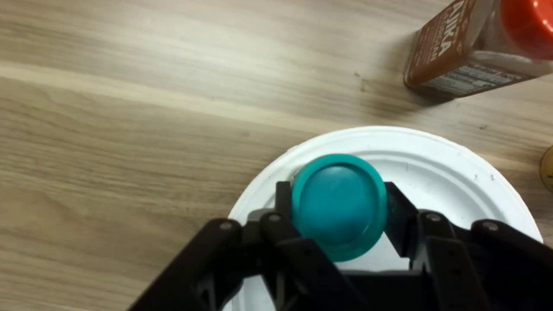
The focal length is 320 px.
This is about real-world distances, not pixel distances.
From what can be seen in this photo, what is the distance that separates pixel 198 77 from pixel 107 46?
6.6 cm

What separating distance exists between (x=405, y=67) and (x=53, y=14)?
0.246m

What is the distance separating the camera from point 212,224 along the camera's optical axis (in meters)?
0.118

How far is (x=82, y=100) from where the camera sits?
22.0 cm

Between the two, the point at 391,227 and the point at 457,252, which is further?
the point at 391,227

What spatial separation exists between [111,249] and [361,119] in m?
0.198

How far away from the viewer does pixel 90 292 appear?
225mm

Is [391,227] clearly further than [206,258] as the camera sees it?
Yes

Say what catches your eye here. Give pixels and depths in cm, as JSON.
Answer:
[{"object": "white tray", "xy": [458, 186], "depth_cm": 20.3}, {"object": "teal-lidded tub", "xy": [339, 222], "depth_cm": 15.5}]

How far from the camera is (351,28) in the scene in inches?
8.66

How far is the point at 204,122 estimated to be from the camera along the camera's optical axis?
0.221 meters

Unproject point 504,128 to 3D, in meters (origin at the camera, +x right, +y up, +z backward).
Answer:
(0.159, 0.020, -0.222)

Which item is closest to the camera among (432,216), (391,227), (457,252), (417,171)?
(457,252)

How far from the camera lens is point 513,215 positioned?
20.0 cm

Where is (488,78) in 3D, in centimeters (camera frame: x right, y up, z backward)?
(10.7, 4.0, -16.1)

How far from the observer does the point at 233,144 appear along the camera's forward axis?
0.727 feet

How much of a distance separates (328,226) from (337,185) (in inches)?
0.79

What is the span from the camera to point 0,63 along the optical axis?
220 mm
